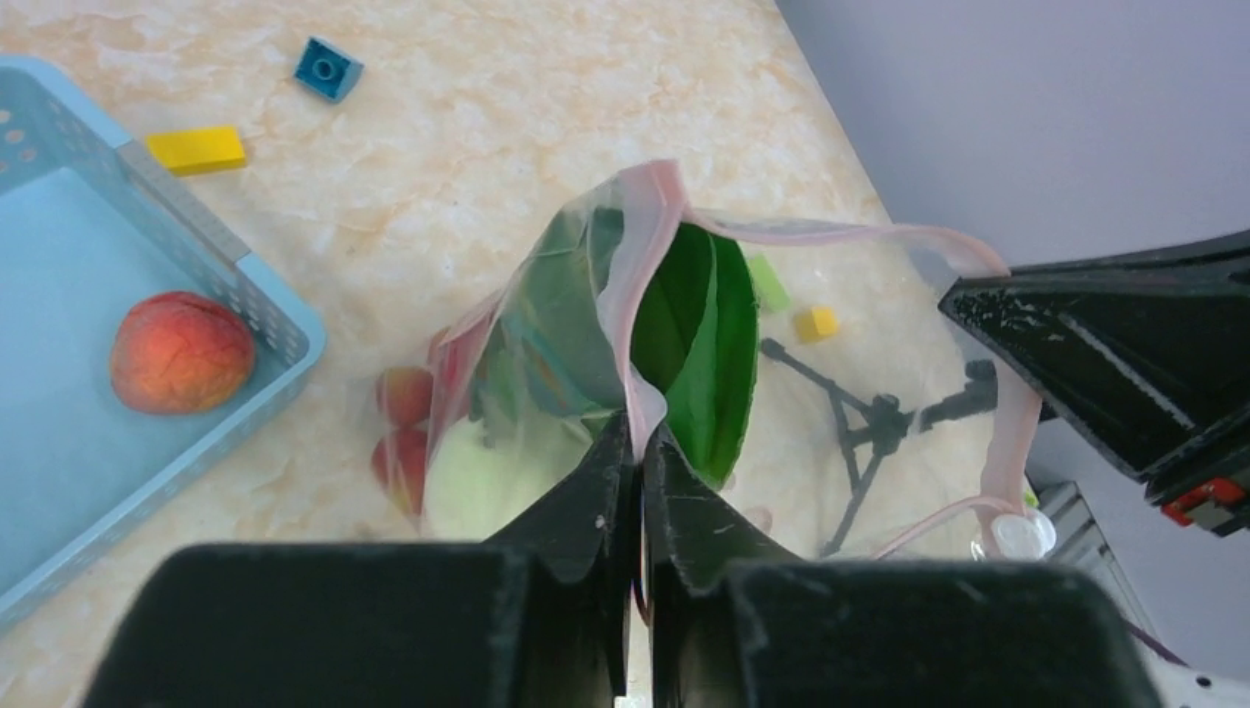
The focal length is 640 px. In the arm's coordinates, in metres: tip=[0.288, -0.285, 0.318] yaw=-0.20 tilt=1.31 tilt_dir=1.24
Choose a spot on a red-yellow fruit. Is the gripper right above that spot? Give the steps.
Red-yellow fruit: pixel (184, 347)
Spot straight below the gripper: (431, 556)
Offset right in the image: about -0.143 m
Offset up in the image: about 0.088 m
Image right, in the arm's axes = (cos(yaw), sin(yaw)) = (cos(-0.20), sin(-0.20)) = (0.980, -0.199)
Image up, in the arm's axes = (-sin(yaw), cos(yaw)) = (0.199, 0.980)
Move = offset right * image right + offset up * image up = -0.143 * (0.980, -0.199) + 0.088 * (0.199, 0.980) = (-0.123, 0.115) m
Target = tip + move = (0.288, -0.285) + (-0.123, 0.115) = (0.165, -0.170) m
Distance to move = sqrt((-0.123)^2 + 0.115^2) = 0.168 m
Lined up (within 0.02 m)? 0.168 >= 0.02, so no
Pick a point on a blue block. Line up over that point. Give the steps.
Blue block: pixel (327, 73)
Spot straight below the gripper: (431, 556)
Offset right in the image: about -0.119 m
Offset up in the image: about 0.325 m
Image right, in the arm's axes = (cos(yaw), sin(yaw)) = (cos(-0.20), sin(-0.20)) = (0.980, -0.199)
Image up, in the arm's axes = (-sin(yaw), cos(yaw)) = (0.199, 0.980)
Move = offset right * image right + offset up * image up = -0.119 * (0.980, -0.199) + 0.325 * (0.199, 0.980) = (-0.052, 0.342) m
Target = tip + move = (0.288, -0.285) + (-0.052, 0.342) = (0.236, 0.057) m
Distance to move = sqrt((-0.052)^2 + 0.342^2) = 0.346 m
Already lined up (within 0.02 m)? 0.346 >= 0.02, so no
